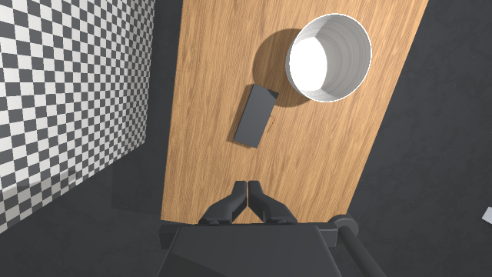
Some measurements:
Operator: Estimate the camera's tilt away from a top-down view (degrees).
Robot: 16
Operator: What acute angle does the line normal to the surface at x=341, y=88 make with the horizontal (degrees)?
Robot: 8
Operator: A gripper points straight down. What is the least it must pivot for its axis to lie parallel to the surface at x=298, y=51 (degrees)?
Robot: 90
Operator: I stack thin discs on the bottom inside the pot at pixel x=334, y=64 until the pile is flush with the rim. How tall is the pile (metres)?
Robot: 0.098
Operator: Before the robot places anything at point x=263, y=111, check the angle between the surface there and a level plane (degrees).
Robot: 0
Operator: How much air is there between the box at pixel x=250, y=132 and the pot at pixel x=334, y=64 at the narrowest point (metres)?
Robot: 0.032
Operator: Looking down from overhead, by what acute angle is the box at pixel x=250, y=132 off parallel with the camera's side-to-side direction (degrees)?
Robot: 70
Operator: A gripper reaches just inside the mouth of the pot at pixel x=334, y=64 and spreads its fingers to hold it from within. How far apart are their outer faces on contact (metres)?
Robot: 0.149
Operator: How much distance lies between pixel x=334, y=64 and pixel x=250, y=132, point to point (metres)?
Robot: 0.251
